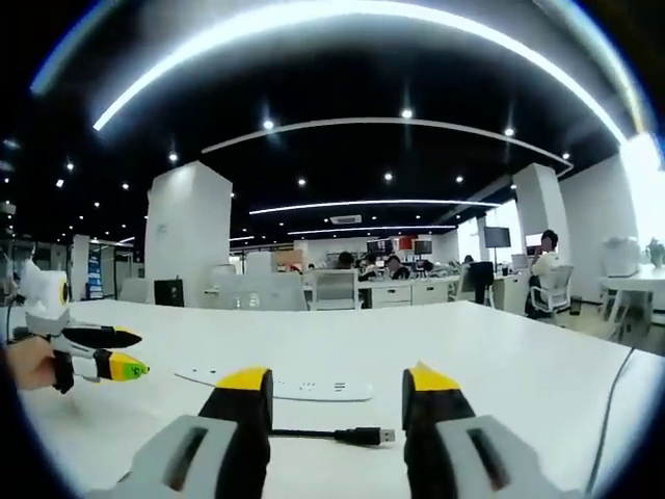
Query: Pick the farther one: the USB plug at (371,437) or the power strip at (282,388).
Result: The power strip.
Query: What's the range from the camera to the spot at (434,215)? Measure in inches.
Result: About 186.6 inches.
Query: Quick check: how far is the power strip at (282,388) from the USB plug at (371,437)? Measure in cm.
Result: About 15.5 centimetres.
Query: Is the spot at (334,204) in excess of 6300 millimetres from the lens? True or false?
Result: False.
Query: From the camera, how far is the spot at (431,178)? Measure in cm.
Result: About 392.8 centimetres.
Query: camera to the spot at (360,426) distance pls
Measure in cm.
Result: About 17.3 centimetres.
